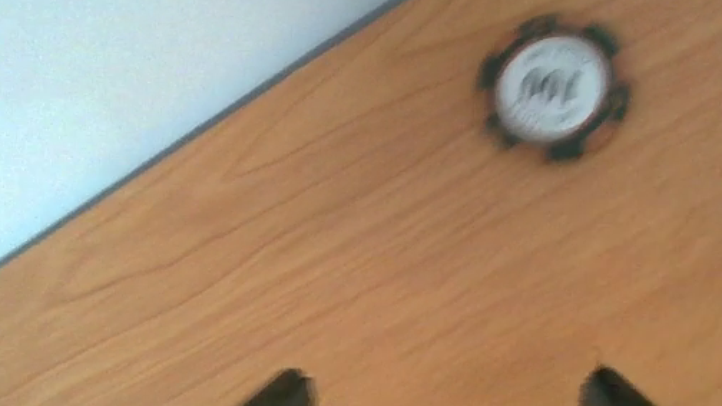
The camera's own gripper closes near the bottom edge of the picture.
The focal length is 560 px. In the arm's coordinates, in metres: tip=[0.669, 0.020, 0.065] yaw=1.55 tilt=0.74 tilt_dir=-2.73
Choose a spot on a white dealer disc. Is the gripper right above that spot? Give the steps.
White dealer disc: at (552, 85)
Spot straight below the gripper: (511, 374)
Offset right in the image ≈ 0.013 m
Offset up in the image ≈ 0.071 m
Image right, in the arm's axes = (cos(yaw), sin(yaw)) = (cos(1.55), sin(1.55)) = (0.021, 1.000)
Image up, in the arm's axes = (-sin(yaw), cos(yaw)) = (-1.000, 0.021)
Move = offset right × image right + offset up × image up = 0.013 × (0.021, 1.000) + 0.071 × (-1.000, 0.021) = (-0.071, 0.014) m
New position = tip + move = (0.669, 0.020) + (-0.071, 0.014) = (0.598, 0.034) m
Distance to move = √((-0.071)² + 0.014²) = 0.072 m
Lined up (within 0.02 m)? 0.072 ≥ 0.02, so no
